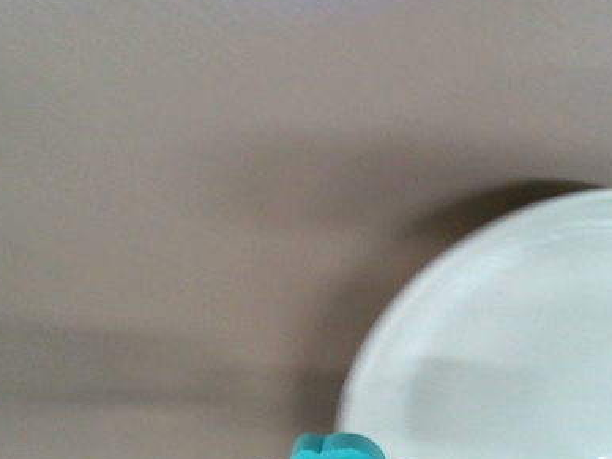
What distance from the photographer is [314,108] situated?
213 millimetres

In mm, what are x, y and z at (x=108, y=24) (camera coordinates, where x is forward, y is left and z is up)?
(206, 61, 64)

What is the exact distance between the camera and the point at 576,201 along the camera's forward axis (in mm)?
195

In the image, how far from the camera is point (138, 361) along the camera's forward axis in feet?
0.785

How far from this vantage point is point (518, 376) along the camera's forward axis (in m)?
0.236

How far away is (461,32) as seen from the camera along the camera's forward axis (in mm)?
206

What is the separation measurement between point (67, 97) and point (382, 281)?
0.124 m

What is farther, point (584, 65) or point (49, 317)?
point (49, 317)

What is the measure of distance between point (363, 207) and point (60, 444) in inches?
6.02

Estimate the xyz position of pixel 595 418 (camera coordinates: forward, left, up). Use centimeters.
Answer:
(24.3, -12.4, -8.1)

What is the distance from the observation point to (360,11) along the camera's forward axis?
20.5 cm

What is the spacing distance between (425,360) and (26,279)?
148mm

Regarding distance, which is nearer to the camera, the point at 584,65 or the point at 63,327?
the point at 584,65

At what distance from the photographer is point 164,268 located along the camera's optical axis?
22.9cm

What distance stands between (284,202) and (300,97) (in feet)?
0.121

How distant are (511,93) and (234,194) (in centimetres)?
10.4

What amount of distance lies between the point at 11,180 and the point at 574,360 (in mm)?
220

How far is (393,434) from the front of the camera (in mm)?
237

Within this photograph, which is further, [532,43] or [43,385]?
[43,385]

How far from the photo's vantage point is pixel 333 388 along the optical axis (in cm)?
24.3

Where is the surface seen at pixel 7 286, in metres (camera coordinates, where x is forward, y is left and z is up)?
(0.230, 0.105, -0.021)
